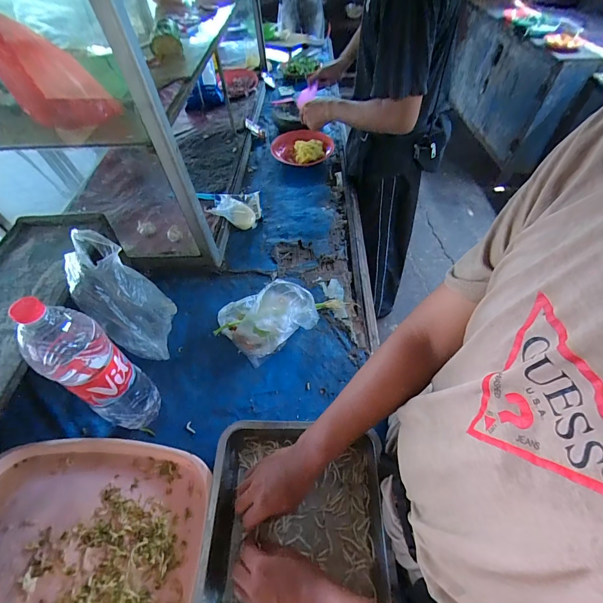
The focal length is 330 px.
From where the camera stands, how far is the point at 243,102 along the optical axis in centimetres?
129.8

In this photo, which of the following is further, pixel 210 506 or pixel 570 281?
pixel 210 506

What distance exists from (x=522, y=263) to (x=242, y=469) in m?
0.491

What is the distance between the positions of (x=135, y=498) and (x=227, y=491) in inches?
5.47

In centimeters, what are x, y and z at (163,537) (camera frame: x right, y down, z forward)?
(-19.8, 33.9, 47.7)

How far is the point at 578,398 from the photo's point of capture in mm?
196

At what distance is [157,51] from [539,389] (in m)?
0.909

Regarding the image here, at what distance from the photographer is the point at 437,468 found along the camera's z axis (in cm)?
32.2

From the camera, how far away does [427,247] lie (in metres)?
2.001

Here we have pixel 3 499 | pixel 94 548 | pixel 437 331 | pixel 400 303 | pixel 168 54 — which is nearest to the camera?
pixel 437 331

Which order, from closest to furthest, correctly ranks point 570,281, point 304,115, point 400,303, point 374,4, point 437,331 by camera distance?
point 570,281 → point 437,331 → point 374,4 → point 304,115 → point 400,303

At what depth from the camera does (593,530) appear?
0.576 feet

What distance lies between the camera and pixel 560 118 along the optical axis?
2.028m

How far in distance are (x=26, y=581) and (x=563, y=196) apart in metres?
0.751

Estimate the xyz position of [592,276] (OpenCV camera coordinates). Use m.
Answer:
(0.173, -0.015, 0.197)

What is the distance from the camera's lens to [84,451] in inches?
22.06

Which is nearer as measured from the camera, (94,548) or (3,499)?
(94,548)

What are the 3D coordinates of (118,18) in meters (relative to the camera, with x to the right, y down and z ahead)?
(-0.240, -0.373, 0.437)

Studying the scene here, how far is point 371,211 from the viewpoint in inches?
47.03

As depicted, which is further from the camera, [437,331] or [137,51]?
[137,51]

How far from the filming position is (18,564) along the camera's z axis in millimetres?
460

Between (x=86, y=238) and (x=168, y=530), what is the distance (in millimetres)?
497

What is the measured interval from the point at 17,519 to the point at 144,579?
230mm
